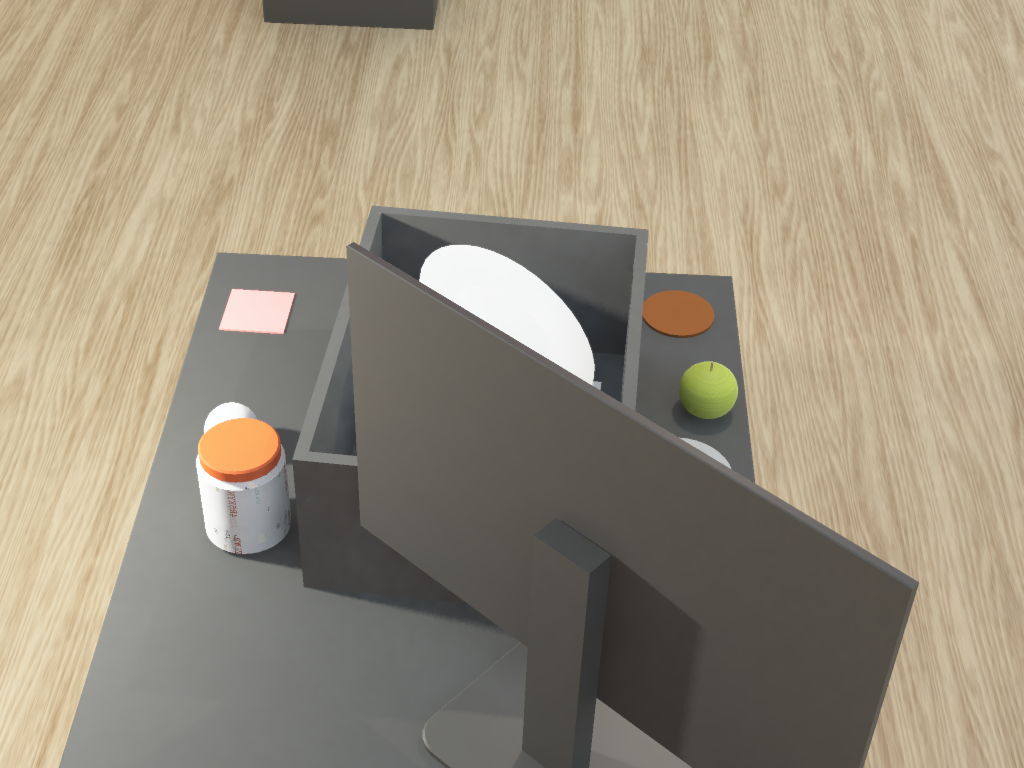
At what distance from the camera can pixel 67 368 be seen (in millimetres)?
2935

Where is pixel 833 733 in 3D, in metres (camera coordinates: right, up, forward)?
(0.223, -0.242, 1.072)

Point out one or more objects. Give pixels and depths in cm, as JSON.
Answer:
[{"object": "coaster", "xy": [678, 314], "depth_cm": 181.5}, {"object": "tile", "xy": [257, 311], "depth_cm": 179.9}]

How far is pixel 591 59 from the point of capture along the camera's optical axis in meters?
3.878

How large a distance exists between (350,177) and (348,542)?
2.111m

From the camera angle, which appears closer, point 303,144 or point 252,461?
point 252,461

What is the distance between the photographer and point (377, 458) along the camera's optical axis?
1324 mm

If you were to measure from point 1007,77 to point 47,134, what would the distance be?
2.334m

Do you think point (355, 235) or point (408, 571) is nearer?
point (408, 571)

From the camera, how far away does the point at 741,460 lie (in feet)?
5.371

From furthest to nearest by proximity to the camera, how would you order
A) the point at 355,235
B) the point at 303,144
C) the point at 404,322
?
the point at 303,144, the point at 355,235, the point at 404,322

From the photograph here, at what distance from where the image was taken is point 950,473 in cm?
278.8

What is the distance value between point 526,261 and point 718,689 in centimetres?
66.7

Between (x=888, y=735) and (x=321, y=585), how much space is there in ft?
3.938

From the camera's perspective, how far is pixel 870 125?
12.070 feet

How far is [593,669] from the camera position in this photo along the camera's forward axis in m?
1.230

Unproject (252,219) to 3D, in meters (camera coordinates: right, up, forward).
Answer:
(-0.556, 0.353, 3.317)

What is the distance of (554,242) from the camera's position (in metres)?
1.666
